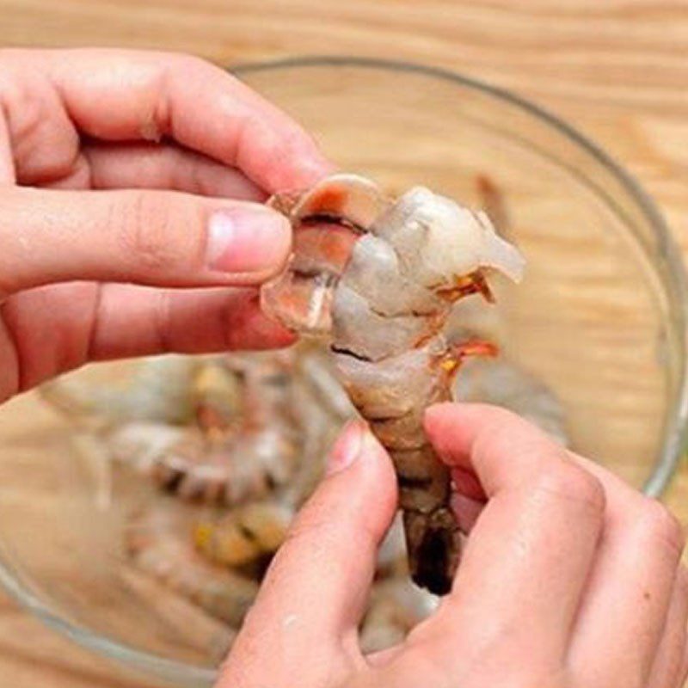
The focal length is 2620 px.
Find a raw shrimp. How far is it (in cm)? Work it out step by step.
Pixel: (392, 326)
Edge pixels: (361, 178), (444, 591)
Span in the image = sqrt((444 - 361)^2 + (591 - 178)^2) = 421 px
Physical span ≈ 8.7 cm
Distance = focal length * physical span / span in the image = 2620 * 8.7 / 421 = 54.1 cm
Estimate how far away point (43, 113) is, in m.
0.59
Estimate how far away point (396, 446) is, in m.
0.55
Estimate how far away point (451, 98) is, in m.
0.69
